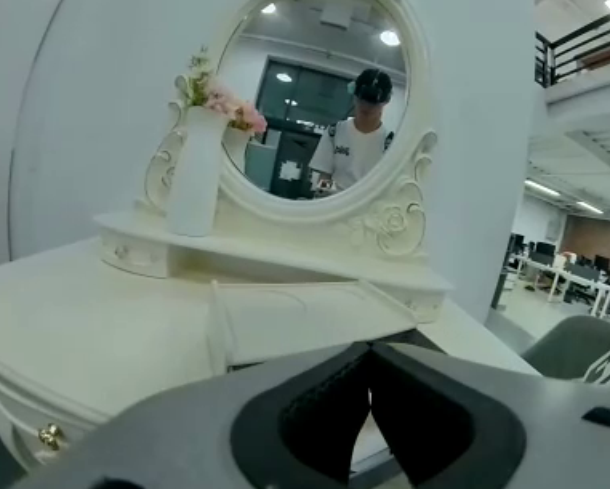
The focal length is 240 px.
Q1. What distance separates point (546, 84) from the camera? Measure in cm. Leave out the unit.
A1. 162.6

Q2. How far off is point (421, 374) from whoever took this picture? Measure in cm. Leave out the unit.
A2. 7.3

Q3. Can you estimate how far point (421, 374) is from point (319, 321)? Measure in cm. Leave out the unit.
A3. 21.5

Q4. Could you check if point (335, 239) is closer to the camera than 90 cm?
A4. Yes.

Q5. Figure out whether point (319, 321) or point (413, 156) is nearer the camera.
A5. point (319, 321)

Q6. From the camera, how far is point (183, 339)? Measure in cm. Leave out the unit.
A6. 31.9

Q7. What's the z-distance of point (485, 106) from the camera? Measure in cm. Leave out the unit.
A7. 45.9

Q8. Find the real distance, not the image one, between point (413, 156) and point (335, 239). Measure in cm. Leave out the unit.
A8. 26.0

